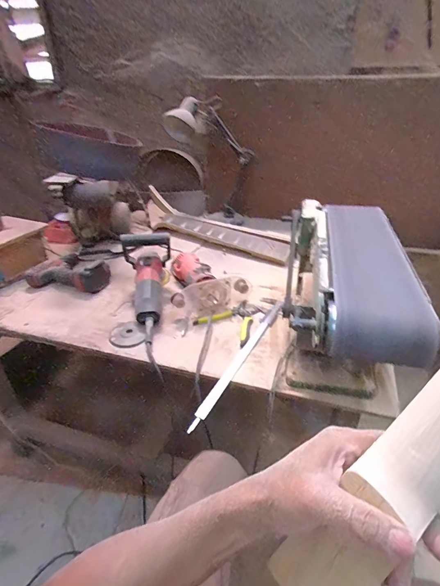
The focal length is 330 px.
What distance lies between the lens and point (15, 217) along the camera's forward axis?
1.023 meters

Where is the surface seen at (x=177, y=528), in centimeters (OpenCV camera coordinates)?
(-3.7, 20.4, 28.4)

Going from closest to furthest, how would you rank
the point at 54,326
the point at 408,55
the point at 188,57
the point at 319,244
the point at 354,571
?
the point at 354,571 → the point at 319,244 → the point at 54,326 → the point at 408,55 → the point at 188,57

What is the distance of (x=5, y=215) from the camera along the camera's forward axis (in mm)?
988

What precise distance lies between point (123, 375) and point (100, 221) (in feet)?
2.161

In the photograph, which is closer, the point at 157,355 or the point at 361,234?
the point at 361,234

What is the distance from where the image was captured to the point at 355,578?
0.759 ft

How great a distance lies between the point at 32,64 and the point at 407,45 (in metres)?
1.444

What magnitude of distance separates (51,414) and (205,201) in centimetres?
107.2

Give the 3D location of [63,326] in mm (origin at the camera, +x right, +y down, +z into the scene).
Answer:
(-373, 80, 783)

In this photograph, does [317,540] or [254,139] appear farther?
[254,139]

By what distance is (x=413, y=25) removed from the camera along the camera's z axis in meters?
1.045

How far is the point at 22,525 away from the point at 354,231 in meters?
1.325

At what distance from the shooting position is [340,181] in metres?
1.242

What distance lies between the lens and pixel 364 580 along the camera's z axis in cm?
22.9

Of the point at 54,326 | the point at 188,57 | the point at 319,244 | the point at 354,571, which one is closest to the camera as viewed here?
the point at 354,571

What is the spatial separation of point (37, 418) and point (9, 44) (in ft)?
4.665

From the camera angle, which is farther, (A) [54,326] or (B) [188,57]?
(B) [188,57]

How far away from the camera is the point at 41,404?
4.346ft

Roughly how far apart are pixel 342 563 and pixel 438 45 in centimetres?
146.2

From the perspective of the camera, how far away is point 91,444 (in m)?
1.287

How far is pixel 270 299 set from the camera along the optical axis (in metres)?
0.837

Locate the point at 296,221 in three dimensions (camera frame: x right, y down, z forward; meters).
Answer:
(0.154, -0.145, 0.659)
